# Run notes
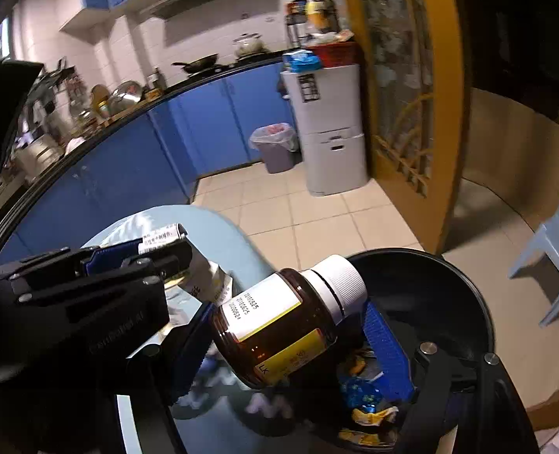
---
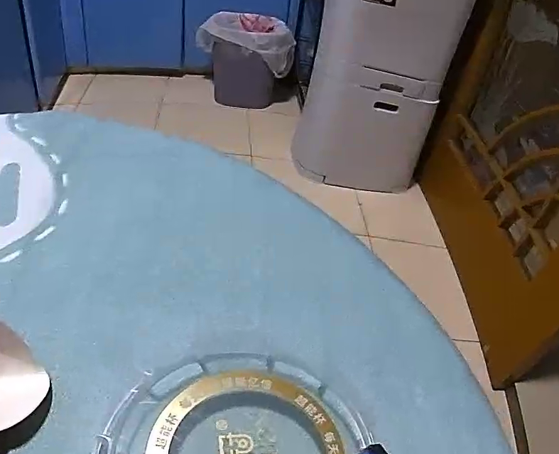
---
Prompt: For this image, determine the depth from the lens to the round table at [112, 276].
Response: 15.1 cm

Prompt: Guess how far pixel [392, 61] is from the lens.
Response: 99.7 cm

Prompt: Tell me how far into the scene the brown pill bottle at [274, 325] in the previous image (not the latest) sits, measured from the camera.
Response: 8.3 cm

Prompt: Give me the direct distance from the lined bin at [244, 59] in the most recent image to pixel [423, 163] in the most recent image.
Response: 63.2 cm

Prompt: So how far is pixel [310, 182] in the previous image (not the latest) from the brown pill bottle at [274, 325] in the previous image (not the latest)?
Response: 128.3 cm

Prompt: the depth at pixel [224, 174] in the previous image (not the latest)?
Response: 184.4 cm

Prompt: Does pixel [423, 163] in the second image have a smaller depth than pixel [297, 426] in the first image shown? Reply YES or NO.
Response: NO

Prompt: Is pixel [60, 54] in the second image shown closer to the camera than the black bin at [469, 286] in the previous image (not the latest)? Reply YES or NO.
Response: NO

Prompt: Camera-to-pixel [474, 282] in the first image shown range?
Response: 66.1 cm

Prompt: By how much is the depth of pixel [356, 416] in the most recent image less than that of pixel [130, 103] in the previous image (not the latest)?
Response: 120.3 cm

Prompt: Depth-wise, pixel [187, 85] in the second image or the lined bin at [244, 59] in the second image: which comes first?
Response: The lined bin at [244, 59] in the second image

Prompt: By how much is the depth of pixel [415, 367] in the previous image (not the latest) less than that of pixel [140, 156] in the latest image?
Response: 14.7 cm

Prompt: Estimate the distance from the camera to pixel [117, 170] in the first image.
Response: 89.2 cm

